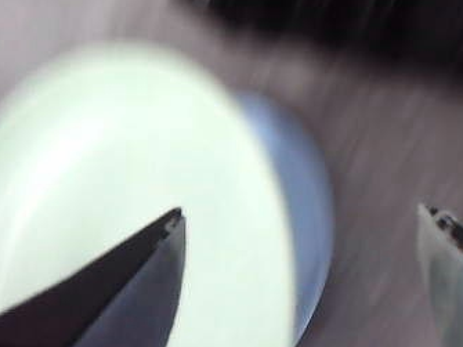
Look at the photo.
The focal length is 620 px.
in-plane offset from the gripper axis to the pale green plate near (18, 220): 5.5 in left / 3.4 in down.
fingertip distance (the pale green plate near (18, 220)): 8.5 in.
